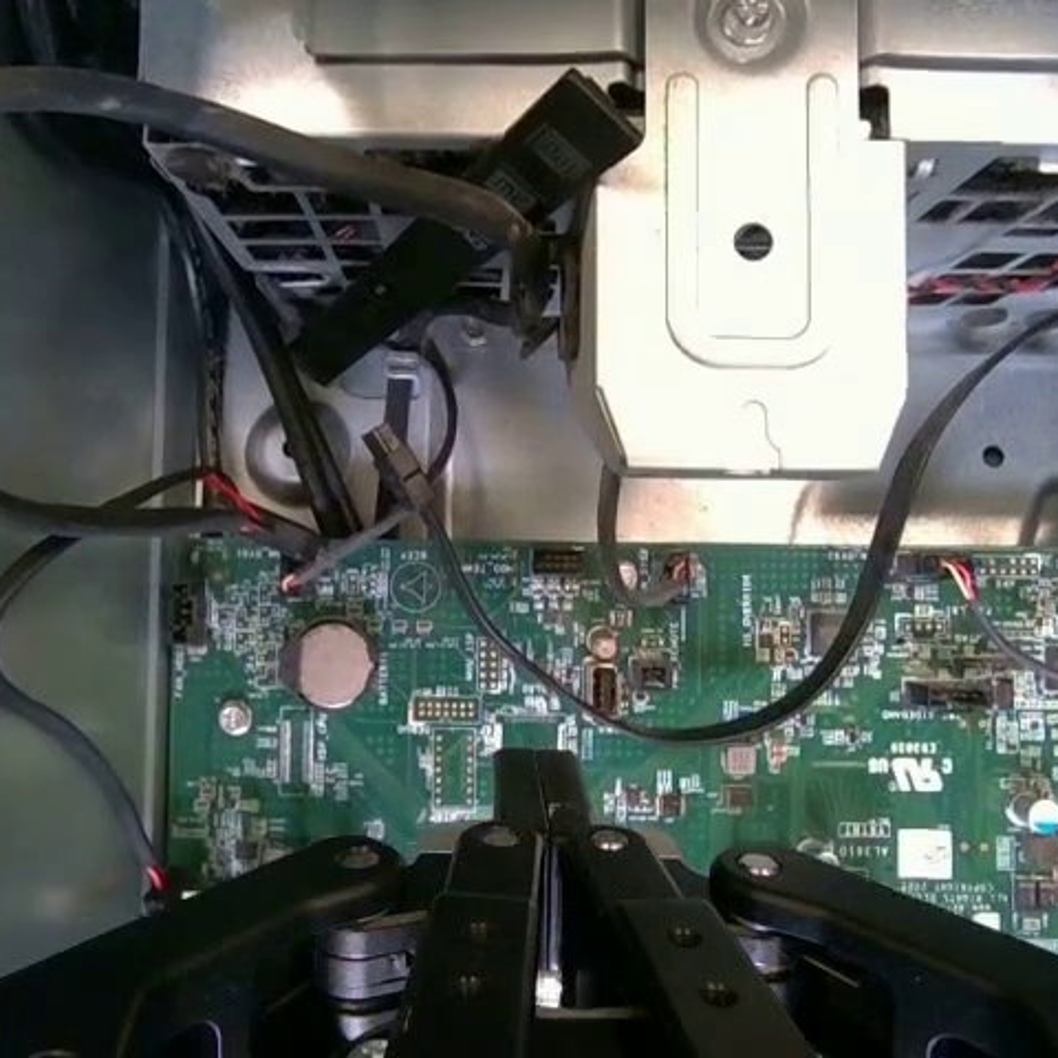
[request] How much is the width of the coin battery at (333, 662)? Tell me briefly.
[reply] Something like 23 millimeters.
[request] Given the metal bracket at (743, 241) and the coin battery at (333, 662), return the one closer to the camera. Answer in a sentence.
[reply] The metal bracket is nearer.
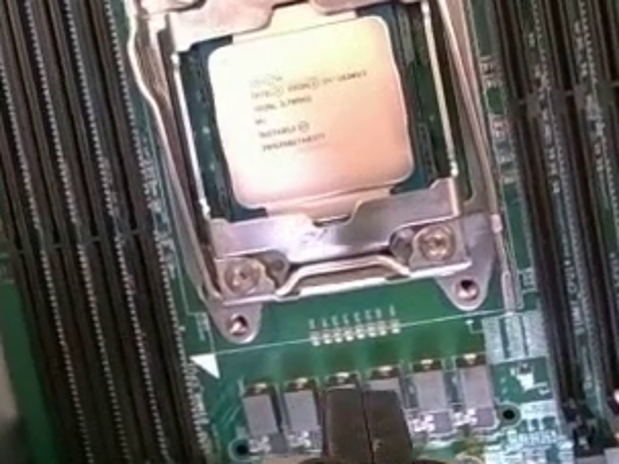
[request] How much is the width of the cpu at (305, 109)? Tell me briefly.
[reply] Something like 42 millimeters.
